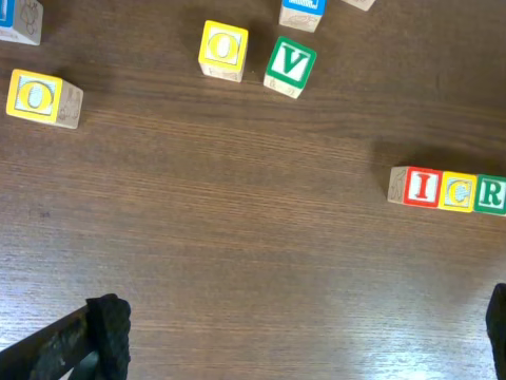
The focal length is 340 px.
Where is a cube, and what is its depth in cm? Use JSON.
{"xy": [42, 99], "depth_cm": 22.3}
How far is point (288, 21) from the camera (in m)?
0.266
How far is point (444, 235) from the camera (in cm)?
30.2
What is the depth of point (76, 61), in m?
0.253
